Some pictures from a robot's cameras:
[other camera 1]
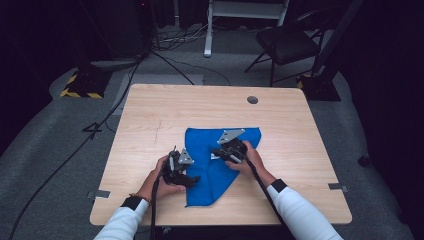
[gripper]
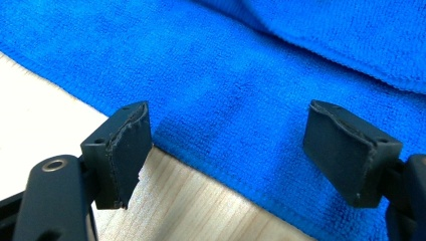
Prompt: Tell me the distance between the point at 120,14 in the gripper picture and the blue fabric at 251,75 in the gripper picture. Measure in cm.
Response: It's about 8.9 cm.

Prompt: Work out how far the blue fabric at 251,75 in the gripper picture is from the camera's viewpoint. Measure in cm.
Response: The blue fabric at 251,75 in the gripper picture sits about 11.7 cm away.

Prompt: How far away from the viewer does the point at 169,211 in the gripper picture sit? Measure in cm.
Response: It's 9.5 cm away.

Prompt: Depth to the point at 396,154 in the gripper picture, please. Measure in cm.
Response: About 6.2 cm.

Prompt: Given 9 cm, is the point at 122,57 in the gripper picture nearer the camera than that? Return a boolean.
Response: False

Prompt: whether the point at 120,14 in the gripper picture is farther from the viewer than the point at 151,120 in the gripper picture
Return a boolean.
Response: True

